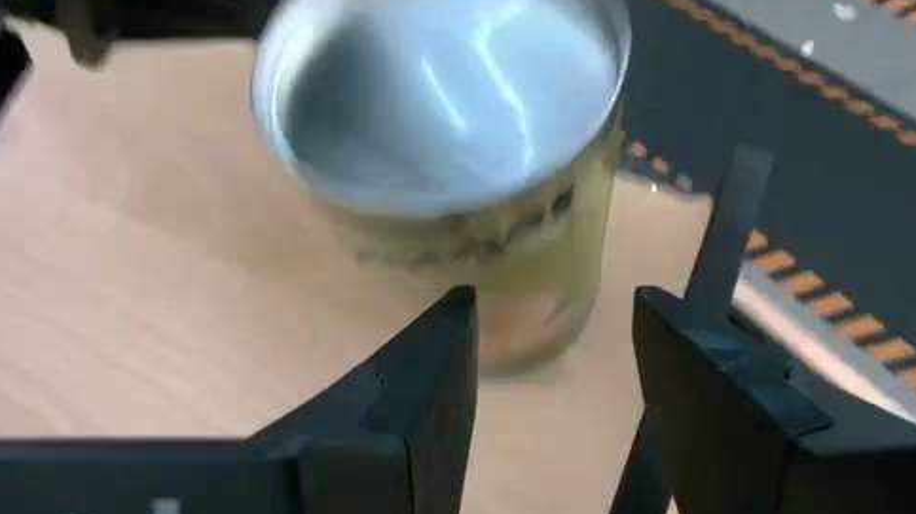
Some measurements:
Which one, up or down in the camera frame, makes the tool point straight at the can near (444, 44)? up
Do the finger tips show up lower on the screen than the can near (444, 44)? yes
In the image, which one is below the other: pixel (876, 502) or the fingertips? pixel (876, 502)
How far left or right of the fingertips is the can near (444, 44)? 0.9 inches to the left
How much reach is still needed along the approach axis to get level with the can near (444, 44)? 1.2 inches
